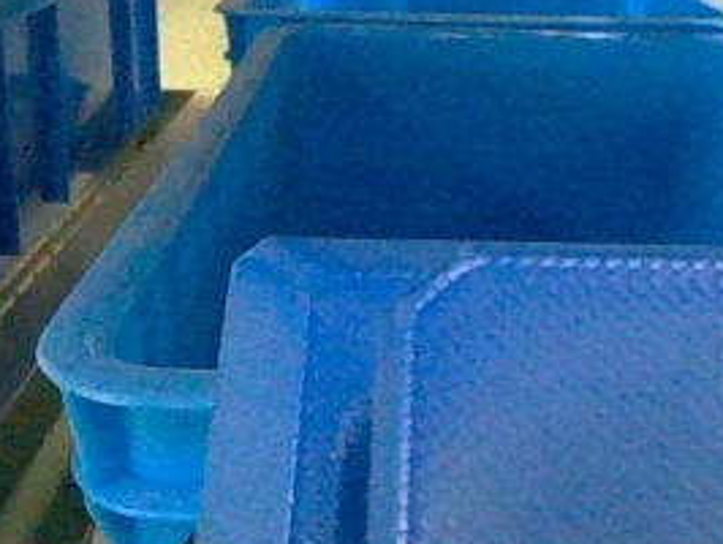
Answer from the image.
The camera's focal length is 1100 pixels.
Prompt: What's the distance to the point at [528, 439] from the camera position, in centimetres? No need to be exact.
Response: 6

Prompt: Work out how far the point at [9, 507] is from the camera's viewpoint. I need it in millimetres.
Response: 461

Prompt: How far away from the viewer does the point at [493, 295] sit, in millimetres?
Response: 64

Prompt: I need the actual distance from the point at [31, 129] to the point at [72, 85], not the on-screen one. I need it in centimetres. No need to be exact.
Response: 9

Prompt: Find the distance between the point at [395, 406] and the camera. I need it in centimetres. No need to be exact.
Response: 6

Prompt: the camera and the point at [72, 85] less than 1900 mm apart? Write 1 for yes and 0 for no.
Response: 1

